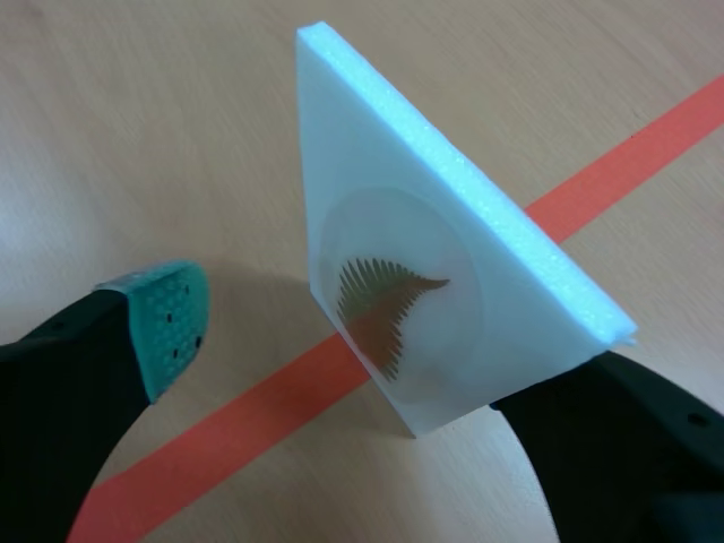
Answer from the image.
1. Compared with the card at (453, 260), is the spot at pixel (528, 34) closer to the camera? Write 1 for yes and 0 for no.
0
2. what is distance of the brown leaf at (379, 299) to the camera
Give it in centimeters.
Maybe 11.2 cm.
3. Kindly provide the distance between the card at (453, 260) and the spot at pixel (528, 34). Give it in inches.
approx 8.3 in
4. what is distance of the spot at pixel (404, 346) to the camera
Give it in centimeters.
Close to 11.6 cm.
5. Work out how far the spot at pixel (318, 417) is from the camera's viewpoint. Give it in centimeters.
Roughly 15.4 cm.
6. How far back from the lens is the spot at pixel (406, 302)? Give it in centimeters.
About 10.0 cm.
